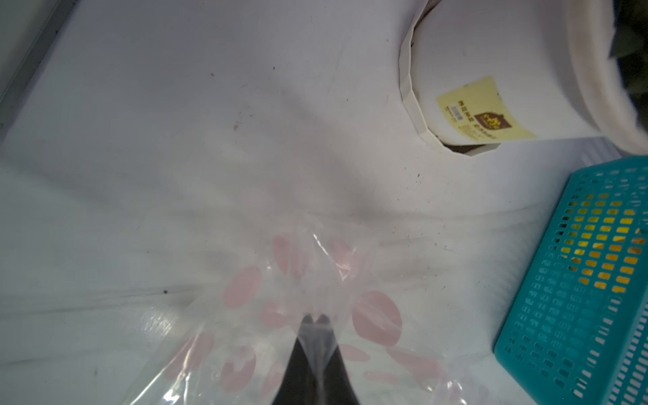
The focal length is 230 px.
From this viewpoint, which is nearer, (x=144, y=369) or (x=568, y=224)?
(x=144, y=369)

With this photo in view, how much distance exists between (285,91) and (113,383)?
0.255 metres

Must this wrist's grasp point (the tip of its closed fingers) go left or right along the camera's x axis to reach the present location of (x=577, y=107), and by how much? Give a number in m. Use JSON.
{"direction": "right", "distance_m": 0.144}

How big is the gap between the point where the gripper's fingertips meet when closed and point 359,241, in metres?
0.141

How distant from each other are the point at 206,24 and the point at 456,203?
0.968 ft

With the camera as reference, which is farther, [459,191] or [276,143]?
[459,191]

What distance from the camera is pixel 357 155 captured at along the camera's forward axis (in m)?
0.222

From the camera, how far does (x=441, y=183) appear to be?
0.258 metres

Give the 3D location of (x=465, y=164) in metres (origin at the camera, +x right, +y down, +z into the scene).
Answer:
(0.172, -0.038, 0.267)

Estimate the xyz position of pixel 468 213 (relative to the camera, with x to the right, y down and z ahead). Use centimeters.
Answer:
(18.0, 1.6, 27.4)

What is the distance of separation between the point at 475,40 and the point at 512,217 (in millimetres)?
242

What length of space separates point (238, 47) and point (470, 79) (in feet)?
0.590

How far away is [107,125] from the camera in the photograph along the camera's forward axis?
160 millimetres

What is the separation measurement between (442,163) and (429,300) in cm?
14.9

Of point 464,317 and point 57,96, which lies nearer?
point 57,96

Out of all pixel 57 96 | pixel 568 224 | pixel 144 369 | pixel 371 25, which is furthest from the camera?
pixel 568 224

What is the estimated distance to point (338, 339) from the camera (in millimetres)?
225

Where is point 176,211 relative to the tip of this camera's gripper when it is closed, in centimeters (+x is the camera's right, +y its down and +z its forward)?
(-11.1, -4.2, 8.2)

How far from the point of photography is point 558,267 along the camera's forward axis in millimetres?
286

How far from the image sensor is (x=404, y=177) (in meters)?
0.241

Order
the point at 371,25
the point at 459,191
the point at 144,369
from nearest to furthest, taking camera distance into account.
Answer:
the point at 144,369, the point at 371,25, the point at 459,191

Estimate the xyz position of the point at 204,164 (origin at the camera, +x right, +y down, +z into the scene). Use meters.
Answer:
(-0.092, -0.026, 0.181)

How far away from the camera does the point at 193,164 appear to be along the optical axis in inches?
7.03

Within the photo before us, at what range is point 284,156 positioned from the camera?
0.200 metres

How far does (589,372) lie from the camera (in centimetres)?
21.8

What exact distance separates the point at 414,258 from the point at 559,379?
183 mm

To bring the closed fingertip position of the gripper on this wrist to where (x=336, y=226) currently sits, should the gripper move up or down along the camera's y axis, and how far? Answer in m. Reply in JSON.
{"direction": "up", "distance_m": 0.026}
